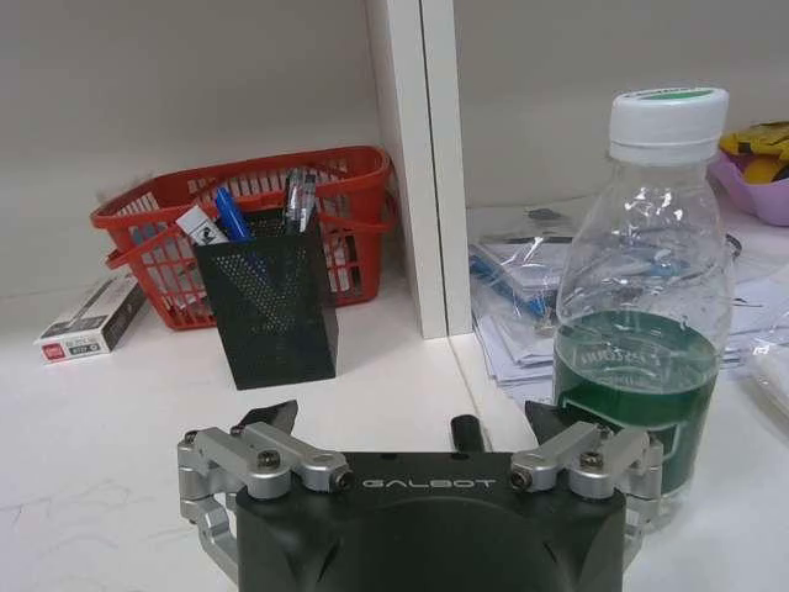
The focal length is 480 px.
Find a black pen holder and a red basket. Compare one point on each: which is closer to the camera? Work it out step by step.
Black pen holder: at (266, 283), depth ≈ 30.7 cm
Red basket: at (138, 218), depth ≈ 36.6 cm
Depths: 30.7 < 36.6
Closer to the camera: black pen holder
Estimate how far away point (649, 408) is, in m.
0.172
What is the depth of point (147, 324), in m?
0.458
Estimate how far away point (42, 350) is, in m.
0.408
